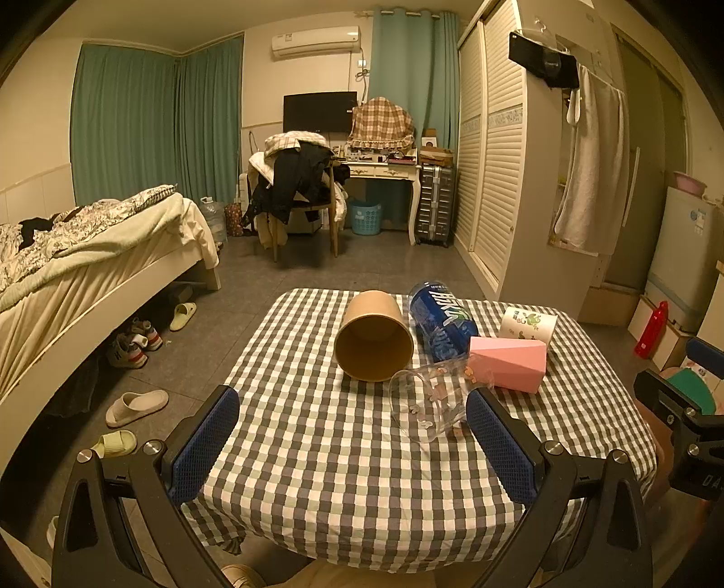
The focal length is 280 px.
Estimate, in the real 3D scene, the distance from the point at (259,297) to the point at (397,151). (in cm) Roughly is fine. 175 centimeters
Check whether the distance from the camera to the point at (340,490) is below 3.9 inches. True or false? False
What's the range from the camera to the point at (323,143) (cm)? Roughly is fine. 158 centimeters
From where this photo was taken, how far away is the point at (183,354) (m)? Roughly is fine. 1.09 meters
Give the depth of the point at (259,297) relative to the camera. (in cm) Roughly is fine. 156 centimeters
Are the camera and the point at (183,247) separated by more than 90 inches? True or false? False
